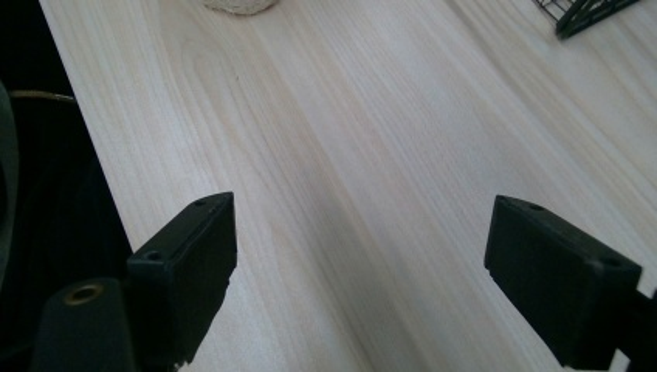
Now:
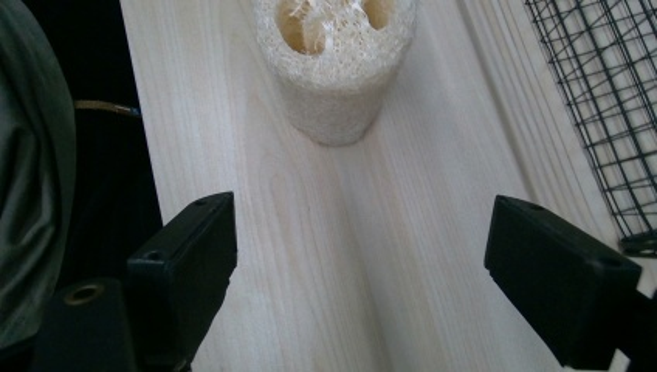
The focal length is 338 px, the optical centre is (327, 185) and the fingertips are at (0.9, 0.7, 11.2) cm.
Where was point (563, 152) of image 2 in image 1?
out of view
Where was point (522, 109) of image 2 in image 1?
out of view
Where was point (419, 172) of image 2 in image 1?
[342, 18]
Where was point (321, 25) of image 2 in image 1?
out of view
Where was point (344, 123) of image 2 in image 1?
out of view
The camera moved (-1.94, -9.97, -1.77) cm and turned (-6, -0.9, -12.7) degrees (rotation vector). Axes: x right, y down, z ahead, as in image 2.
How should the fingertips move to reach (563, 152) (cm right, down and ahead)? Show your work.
Same point in image 1: out of view, so can't triangulate
Depth by eye ~ 18.8 cm
Right of the camera = (x - centre x) * depth / focal length = (563 - 327) * 18.8 / 338 = 13.1 cm
Down from the camera = (y - centre y) * depth / focal length = (152 - 185) * 18.8 / 338 = -1.8 cm
Offset = (right, down, depth) - fingertips = (13.1, -1.8, 18.8) - (0.9, 0.7, 11.2) = (12.2, -2.5, 7.6) cm
Is that point where the fingertips would close? no
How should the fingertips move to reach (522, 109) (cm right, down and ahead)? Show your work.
Same point in image 1: out of view, so can't triangulate
Depth by eye ~ 19.4 cm
Right of the camera = (x - centre x) * depth / focal length = (522 - 327) * 19.4 / 338 = 11.2 cm
Down from the camera = (y - centre y) * depth / focal length = (109 - 185) * 19.4 / 338 = -4.4 cm
Offset = (right, down, depth) - fingertips = (11.2, -4.4, 19.4) - (0.9, 0.7, 11.2) = (10.3, -5.1, 8.2) cm
Is that point where the fingertips would close? no
